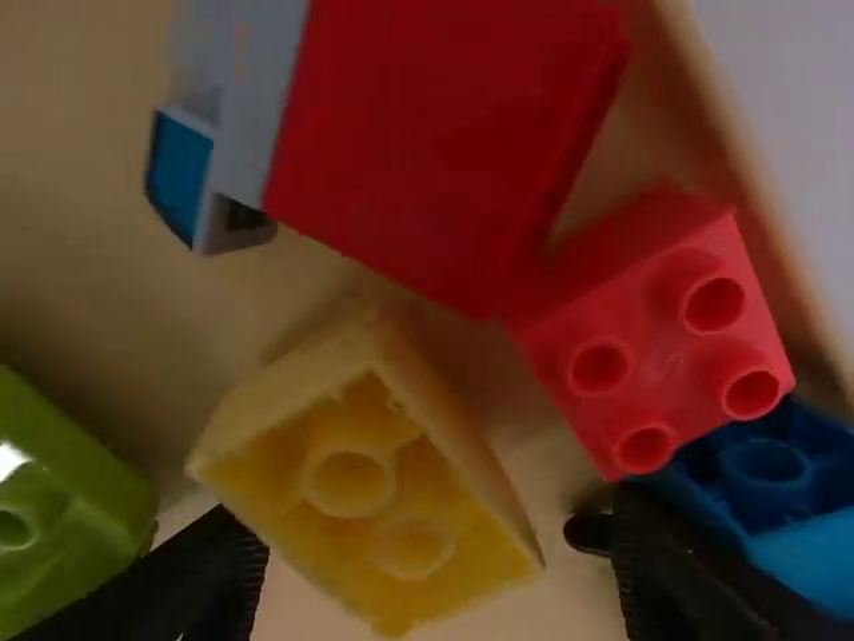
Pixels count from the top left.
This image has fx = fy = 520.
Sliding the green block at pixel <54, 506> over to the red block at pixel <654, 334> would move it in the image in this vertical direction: up.
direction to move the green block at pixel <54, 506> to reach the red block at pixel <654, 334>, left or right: right
